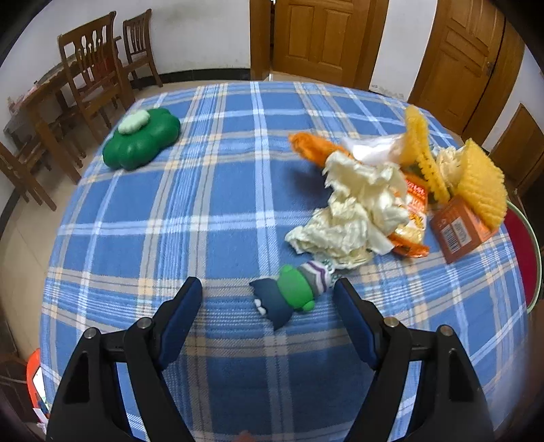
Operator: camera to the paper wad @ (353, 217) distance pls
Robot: 10.6 cm
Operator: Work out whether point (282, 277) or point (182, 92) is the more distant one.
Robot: point (182, 92)
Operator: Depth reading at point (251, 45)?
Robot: 122.0 cm
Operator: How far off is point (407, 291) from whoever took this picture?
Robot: 12.1 cm
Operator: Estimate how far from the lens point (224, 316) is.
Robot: 11.5 cm
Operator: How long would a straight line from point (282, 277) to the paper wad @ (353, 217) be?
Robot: 5.1 cm
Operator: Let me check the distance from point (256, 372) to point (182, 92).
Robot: 37.2 cm
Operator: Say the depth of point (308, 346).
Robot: 10.6 cm
